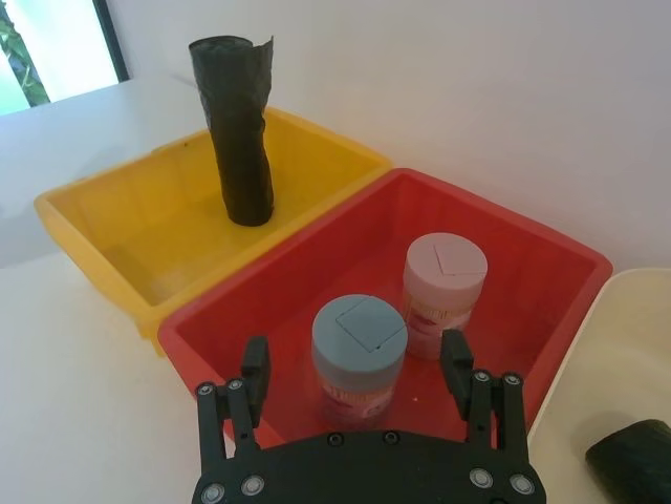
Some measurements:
(1) Give me the depth of the point at [500, 101].
Solution: 0.316 metres, roughly.
(2) Give me the depth of the point at [545, 403].
Solution: 0.188 metres, roughly.
(3) Give me the depth of the point at [74, 383].
Solution: 0.284 metres, roughly.
(4) Give me the depth of the point at [511, 273].
Solution: 0.323 metres, roughly.
(5) Give me the depth of the point at [233, 282].
Solution: 0.260 metres, roughly.
(6) Give me the depth of the point at [151, 257].
Solution: 0.374 metres, roughly.
(7) Please verify whether the lens is less than 0.2 metres from the point at [351, 57]. (Y/N)
Solution: N
